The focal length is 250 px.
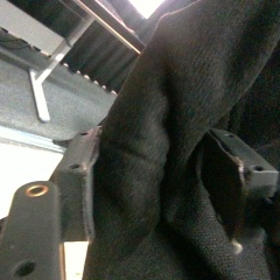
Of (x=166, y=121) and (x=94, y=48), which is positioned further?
(x=94, y=48)

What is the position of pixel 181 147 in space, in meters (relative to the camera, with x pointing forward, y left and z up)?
(0.089, -0.014, -0.003)

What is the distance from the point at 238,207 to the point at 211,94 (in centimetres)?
3.7

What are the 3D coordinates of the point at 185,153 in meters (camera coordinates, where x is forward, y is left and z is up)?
(0.089, -0.016, -0.005)

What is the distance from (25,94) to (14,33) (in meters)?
0.36

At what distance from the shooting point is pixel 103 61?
2.31m

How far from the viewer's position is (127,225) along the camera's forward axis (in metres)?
0.09

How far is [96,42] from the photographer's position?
2.14 m

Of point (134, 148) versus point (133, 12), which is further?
point (133, 12)

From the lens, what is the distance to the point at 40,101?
1603 millimetres

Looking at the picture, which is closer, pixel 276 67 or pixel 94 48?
pixel 276 67

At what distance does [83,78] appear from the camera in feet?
7.96

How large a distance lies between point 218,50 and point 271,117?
0.220ft

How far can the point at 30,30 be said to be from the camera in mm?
1472

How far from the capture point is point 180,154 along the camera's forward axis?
8.9 cm

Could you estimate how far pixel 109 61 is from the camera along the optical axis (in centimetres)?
232.8
